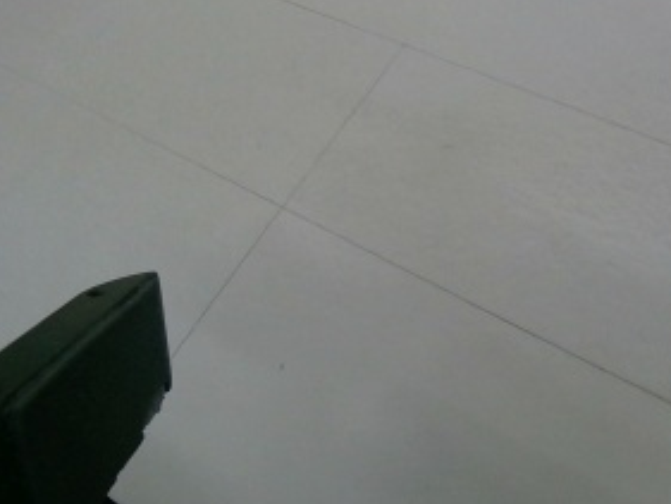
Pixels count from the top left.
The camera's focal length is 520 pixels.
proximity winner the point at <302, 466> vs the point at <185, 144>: point at <302, 466>
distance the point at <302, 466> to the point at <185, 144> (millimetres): 134
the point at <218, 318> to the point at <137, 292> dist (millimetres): 104
